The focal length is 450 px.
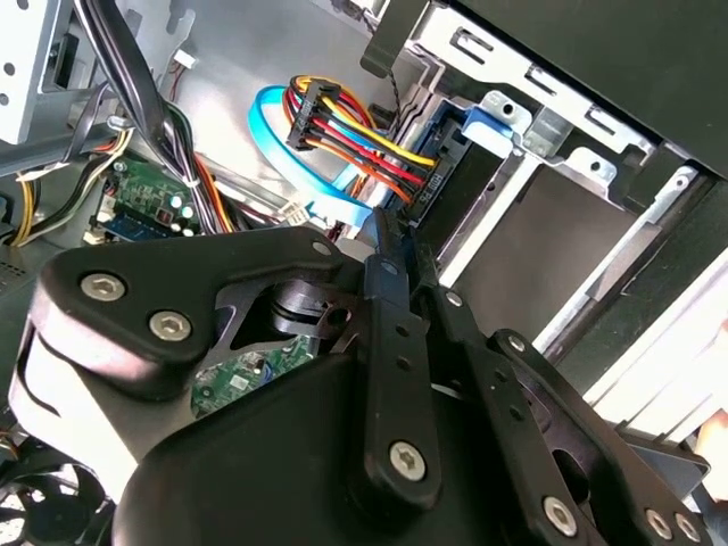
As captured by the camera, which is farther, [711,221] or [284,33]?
[284,33]

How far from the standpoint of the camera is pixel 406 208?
0.529 feet

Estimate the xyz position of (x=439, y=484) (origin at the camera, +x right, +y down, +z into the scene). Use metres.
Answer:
(0.011, 0.031, 0.064)

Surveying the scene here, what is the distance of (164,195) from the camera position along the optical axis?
0.306m

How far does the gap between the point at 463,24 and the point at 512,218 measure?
186 millimetres

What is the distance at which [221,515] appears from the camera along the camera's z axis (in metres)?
0.053

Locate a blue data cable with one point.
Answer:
(307, 188)

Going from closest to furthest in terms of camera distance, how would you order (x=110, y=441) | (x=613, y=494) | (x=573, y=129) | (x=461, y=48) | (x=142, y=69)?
(x=110, y=441) < (x=613, y=494) < (x=461, y=48) < (x=573, y=129) < (x=142, y=69)

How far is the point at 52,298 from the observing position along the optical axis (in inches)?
2.59

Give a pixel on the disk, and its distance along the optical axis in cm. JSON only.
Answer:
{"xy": [462, 188], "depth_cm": 16.0}

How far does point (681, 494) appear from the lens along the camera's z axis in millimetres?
412

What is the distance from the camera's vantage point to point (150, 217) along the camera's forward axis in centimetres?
31.4

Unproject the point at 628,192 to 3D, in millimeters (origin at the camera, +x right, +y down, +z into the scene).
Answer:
(85, -25, 143)

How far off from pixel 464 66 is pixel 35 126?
19.9 cm

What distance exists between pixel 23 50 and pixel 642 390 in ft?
1.479

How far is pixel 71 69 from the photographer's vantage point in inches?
11.06

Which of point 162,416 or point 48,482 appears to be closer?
point 162,416

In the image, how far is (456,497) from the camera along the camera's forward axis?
71 mm

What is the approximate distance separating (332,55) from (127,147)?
0.150 metres
